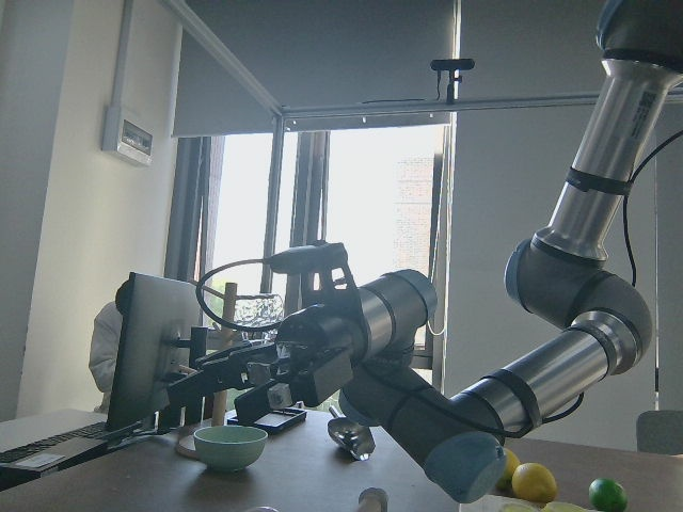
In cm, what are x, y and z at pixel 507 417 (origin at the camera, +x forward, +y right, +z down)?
(50.3, 16.8, 16.1)

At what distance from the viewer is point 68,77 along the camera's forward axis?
2375 mm

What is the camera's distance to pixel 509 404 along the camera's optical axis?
51.1 cm

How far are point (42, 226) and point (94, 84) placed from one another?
0.804 metres

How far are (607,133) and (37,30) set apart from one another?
2701mm

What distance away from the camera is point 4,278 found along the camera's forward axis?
2265 mm

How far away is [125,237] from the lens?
2.837 metres

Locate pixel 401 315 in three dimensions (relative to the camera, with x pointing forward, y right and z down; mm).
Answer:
(562, 68, 64)

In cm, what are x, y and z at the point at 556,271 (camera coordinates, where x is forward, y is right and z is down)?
(67.4, 29.1, 1.7)

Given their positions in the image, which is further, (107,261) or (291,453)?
(107,261)

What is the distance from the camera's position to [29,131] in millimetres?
2331

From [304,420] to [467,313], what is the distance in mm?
1399

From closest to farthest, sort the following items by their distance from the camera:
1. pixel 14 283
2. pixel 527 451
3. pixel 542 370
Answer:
pixel 542 370 → pixel 527 451 → pixel 14 283

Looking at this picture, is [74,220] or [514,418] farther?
[74,220]

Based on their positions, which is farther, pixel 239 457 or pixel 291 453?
pixel 291 453

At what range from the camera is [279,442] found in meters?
1.098

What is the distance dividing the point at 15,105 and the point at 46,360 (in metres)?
1.226

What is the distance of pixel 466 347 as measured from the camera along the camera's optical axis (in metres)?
2.488

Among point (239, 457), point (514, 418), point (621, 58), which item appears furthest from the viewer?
point (239, 457)

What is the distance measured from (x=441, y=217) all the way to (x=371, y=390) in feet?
7.840

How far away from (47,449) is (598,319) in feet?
3.609

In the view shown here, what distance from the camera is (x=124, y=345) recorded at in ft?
3.266

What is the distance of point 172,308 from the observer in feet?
4.035
